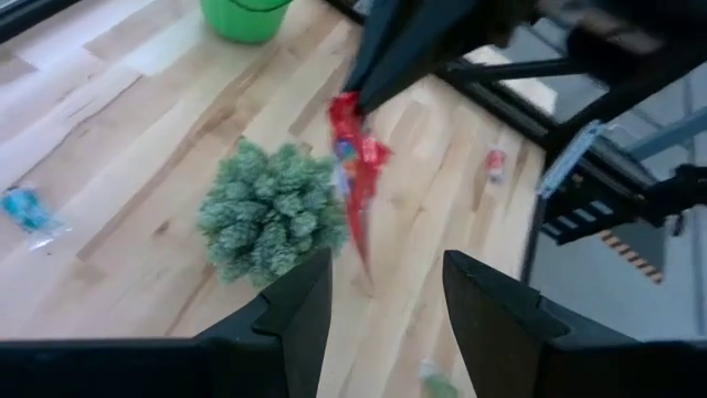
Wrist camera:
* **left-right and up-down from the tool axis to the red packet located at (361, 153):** left by 0.8 cm, up by 2.4 cm
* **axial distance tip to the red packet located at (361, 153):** 4.7 cm
